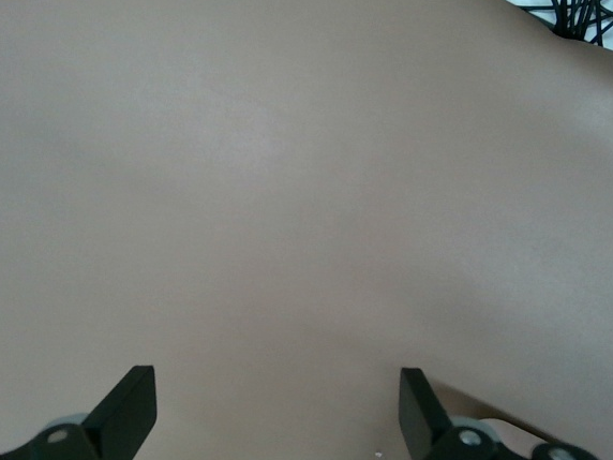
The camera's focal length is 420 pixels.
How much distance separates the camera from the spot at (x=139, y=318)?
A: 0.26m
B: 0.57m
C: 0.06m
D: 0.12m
B: 0.57m
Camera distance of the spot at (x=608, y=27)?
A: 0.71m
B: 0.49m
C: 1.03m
B: 0.49m
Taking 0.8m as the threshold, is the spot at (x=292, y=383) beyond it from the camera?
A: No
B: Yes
A: No
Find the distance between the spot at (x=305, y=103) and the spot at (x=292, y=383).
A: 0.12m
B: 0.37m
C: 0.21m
B: 0.37m
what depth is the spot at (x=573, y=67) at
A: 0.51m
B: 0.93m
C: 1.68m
A: 0.51m
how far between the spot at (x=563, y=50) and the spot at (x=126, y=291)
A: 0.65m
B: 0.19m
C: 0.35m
A: 0.65m
